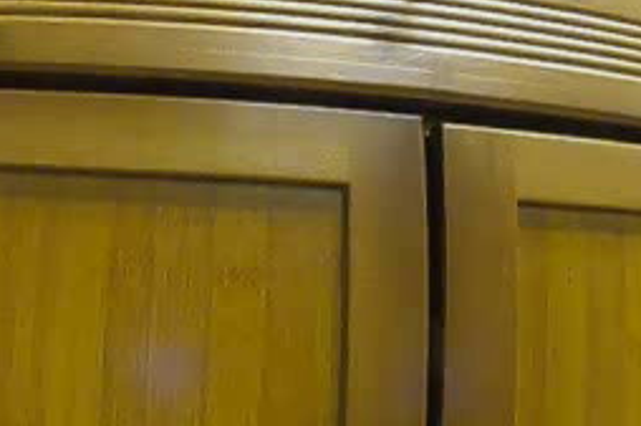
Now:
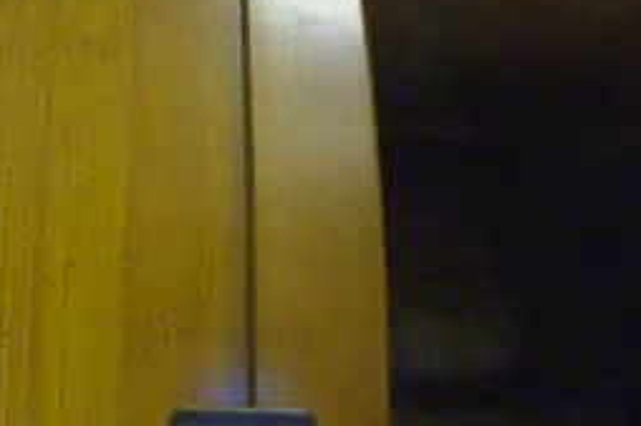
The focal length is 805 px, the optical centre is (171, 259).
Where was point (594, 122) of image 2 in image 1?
hidden
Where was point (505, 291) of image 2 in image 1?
hidden
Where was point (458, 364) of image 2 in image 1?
hidden
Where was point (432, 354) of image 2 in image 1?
hidden
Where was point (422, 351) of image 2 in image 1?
hidden
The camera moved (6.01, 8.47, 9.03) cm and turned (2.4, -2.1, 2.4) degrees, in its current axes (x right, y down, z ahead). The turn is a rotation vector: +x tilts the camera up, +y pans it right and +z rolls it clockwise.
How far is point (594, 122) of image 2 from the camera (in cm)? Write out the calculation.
Same point in image 1: hidden, so can't triangulate
Depth by eye ≈ 48.8 cm
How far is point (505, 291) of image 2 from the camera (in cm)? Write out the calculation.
Same point in image 1: hidden, so can't triangulate
Depth by eye ≈ 56.1 cm
